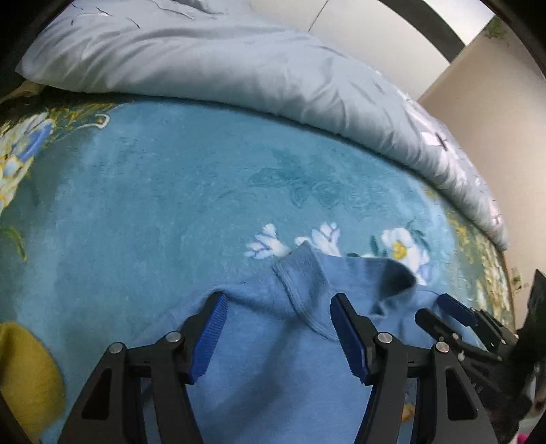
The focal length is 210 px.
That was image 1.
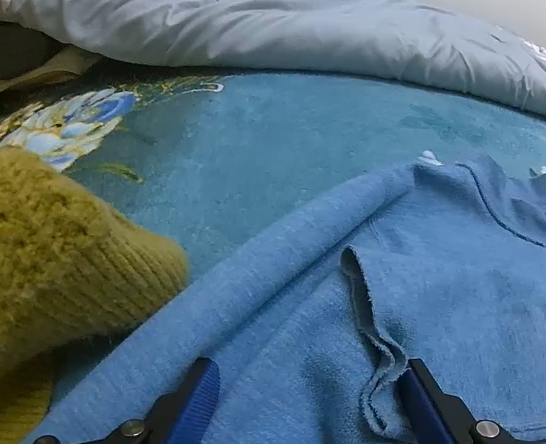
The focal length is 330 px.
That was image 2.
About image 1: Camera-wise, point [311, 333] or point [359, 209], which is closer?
point [311, 333]
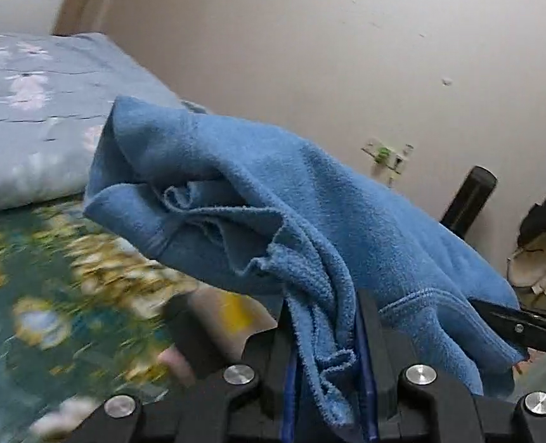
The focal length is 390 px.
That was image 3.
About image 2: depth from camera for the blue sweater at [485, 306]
4.9 inches
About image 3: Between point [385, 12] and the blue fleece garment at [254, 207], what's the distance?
80.9 inches
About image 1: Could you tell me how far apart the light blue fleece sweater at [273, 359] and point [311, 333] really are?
1.3 inches
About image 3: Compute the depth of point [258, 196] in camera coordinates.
4.4 inches
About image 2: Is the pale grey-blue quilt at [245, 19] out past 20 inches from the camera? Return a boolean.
false
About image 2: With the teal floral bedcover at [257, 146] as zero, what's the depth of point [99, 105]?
3.7 inches
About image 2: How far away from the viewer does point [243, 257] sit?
5.2 inches
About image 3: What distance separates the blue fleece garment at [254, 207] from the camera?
4.4 inches
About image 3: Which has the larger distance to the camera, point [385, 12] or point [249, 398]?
point [385, 12]
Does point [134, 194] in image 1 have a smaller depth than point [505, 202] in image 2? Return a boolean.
true
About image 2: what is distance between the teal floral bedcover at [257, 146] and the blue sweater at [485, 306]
7.2 inches
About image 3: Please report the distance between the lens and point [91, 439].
2.3 inches
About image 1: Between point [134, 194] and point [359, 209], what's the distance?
8.5 inches
